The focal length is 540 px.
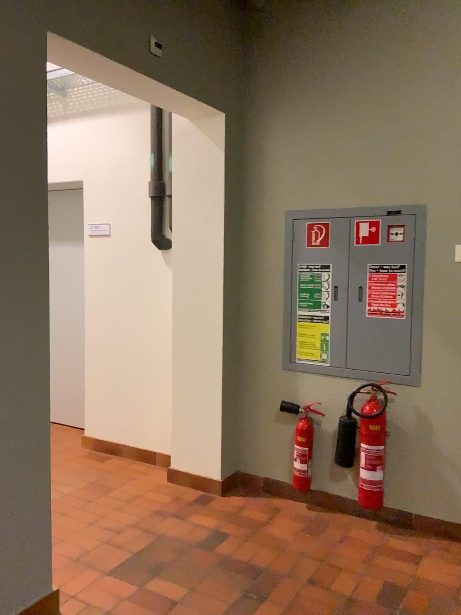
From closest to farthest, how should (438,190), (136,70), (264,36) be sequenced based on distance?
(136,70)
(438,190)
(264,36)

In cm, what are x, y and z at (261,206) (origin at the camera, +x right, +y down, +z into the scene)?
(19, -62, 332)

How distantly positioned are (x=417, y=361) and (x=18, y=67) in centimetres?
230

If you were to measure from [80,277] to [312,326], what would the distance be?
79.1 inches

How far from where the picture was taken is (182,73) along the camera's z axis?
2.79 metres

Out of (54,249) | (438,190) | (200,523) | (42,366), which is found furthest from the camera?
(54,249)

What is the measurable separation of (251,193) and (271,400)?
4.22 ft

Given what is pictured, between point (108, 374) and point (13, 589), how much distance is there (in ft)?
6.81

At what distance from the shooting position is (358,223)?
9.87 feet

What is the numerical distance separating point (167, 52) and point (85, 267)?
1.95m

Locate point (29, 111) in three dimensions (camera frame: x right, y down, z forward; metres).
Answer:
(-0.74, -0.73, 2.00)

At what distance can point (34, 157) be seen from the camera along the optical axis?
202cm

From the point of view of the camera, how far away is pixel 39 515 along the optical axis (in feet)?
7.03

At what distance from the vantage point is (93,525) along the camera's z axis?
293 centimetres

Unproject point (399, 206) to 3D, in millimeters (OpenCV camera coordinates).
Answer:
(902, -542, 2884)

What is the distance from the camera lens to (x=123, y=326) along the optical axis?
3953mm

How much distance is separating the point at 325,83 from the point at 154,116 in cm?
106

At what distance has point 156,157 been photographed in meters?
3.42

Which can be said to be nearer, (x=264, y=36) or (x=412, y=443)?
(x=412, y=443)

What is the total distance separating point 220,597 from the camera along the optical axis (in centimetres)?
233

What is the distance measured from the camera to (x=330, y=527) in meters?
2.93

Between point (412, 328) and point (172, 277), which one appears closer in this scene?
point (412, 328)

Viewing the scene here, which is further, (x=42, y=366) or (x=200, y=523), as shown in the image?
(x=200, y=523)
